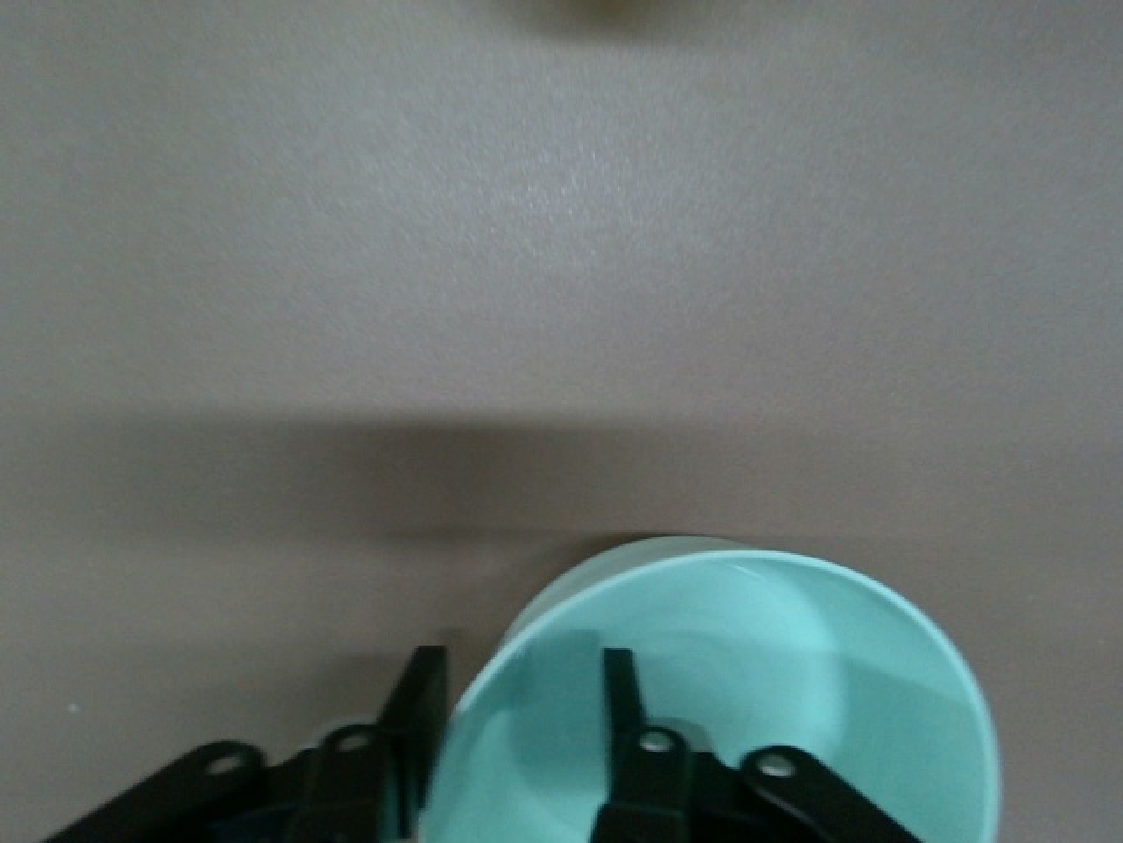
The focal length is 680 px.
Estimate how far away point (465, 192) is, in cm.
14.6
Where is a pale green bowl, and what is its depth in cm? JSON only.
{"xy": [762, 648], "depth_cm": 16.3}
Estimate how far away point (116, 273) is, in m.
0.142
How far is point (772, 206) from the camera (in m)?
0.152
